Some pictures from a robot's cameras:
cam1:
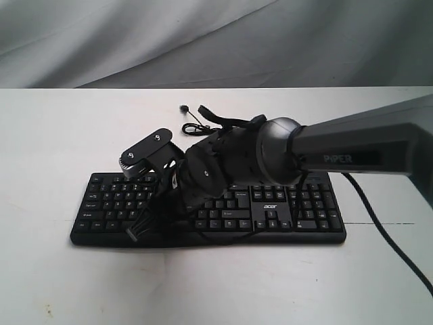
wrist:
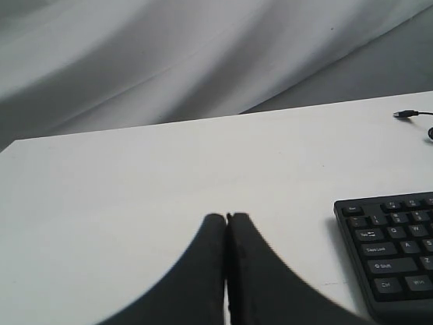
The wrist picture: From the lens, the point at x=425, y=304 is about 28.2 cm away.
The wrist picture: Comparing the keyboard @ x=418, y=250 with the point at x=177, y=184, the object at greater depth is the point at x=177, y=184.
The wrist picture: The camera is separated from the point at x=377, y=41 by 91.3 cm.
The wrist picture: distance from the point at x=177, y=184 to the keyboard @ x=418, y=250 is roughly 29.6 cm
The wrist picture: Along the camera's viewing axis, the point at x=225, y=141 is 59.6 cm out.
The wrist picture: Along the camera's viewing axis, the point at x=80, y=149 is 64.2 cm out.
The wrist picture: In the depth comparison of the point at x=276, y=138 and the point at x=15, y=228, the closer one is the point at x=15, y=228.
